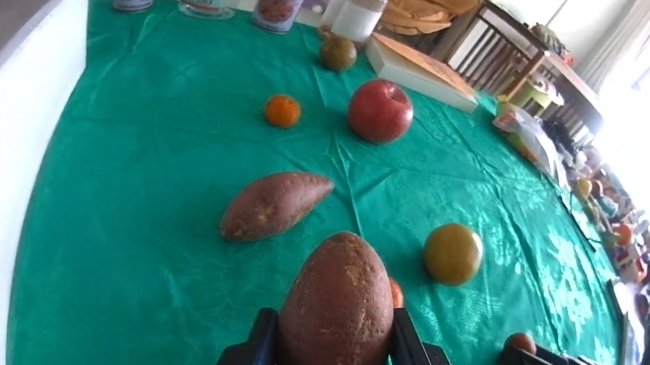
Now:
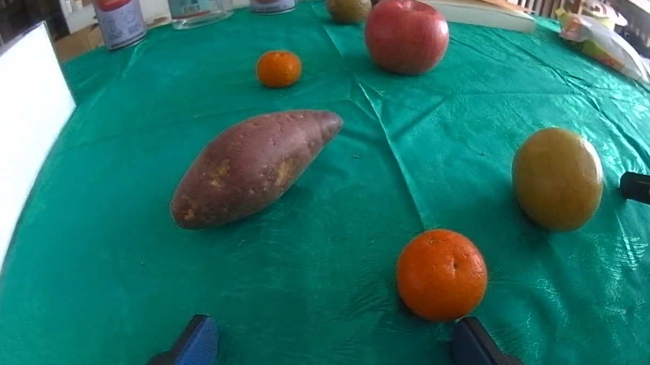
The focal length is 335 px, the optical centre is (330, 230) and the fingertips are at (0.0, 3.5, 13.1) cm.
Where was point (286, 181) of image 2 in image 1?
[296, 221]
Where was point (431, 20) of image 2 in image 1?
[404, 110]
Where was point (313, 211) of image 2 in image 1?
[304, 242]
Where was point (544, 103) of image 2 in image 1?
[459, 187]
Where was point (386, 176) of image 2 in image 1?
[347, 226]
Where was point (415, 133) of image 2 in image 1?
[368, 197]
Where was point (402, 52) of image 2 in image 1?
[376, 130]
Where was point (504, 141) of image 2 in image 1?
[423, 215]
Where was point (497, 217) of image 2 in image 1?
[409, 267]
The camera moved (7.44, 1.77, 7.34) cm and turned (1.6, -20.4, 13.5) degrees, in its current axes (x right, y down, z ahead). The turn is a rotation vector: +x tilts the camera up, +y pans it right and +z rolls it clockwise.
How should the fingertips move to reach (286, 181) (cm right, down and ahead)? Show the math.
Match in image 1: (296, 221)
Lens distortion: small
Corrected for the turn = (296, 221) rotated by (-1.6, 20.4, -13.5) degrees = (416, 224)
Disparity in x = 416 − 286 = 130 px
Pixels from centre = 416 − 330 = 86 px
Depth = (focal length × move right − pixels from centre × move ahead) / disparity = (335 × 7.44 − 86 × 7.34) / 130 = (2492.4 − 631.24) / 130 = 1861.16 / 130 = 14.3 cm
Right of the camera = (x − centre x) × depth / focal length = (286 − 330) × 14.3 / 335 = -1.9 cm
Down from the camera = (y − centre y) × depth / focal length = (181 − 230) × 14.3 / 335 = -2.1 cm
Offset = (right, down, depth) − fingertips = (-1.9, -2.1, 14.3) − (0.0, 3.5, 13.1) = (-1.9, -5.6, 1.2) cm
Is that point where the fingertips would close? no
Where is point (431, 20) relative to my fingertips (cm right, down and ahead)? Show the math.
Match in image 1: (404, 110)
Lens distortion: too large to triangulate
Depth ≈ 20.0 cm
Right of the camera ≈ 7.3 cm
Down from the camera ≈ -15.2 cm
Offset = (right, down, depth) − fingertips = (7.3, -15.2, 20.0) − (0.0, 3.5, 13.1) = (7.3, -18.7, 6.9) cm
Is that point where the fingertips would close? no
